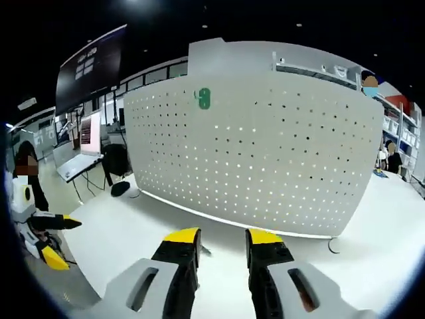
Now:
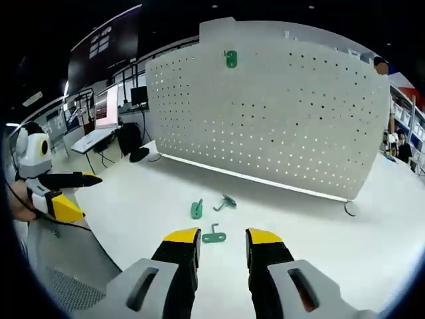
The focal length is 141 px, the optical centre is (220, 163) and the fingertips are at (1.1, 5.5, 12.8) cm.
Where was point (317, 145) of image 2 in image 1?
[301, 181]
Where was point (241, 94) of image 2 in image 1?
[216, 133]
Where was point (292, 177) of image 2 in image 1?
[273, 215]
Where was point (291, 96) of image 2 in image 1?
[270, 132]
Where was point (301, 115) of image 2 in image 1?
[281, 152]
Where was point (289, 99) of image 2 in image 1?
[269, 135]
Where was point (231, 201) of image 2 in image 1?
[206, 249]
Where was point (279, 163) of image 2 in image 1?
[258, 201]
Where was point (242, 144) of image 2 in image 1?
[218, 182]
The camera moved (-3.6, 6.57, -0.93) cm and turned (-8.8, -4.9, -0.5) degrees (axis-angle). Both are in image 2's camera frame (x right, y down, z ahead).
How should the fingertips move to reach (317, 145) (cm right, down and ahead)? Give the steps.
Match in image 1: (301, 181)
Lens distortion: too large to triangulate
Depth ≈ 26.3 cm
Right of the camera ≈ 22.0 cm
Down from the camera ≈ -4.0 cm
Offset = (right, down, depth) - fingertips = (22.0, -4.0, 26.3) - (1.1, 5.5, 12.8) = (20.9, -9.5, 13.5) cm
Is that point where the fingertips would close? no
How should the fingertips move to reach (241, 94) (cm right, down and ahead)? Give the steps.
Match in image 1: (216, 133)
Lens distortion: too large to triangulate
Depth ≈ 28.8 cm
Right of the camera ≈ 4.6 cm
Down from the camera ≈ -15.6 cm
Offset = (right, down, depth) - fingertips = (4.6, -15.6, 28.8) - (1.1, 5.5, 12.8) = (3.5, -21.1, 16.0) cm
Is that point where the fingertips would close? no
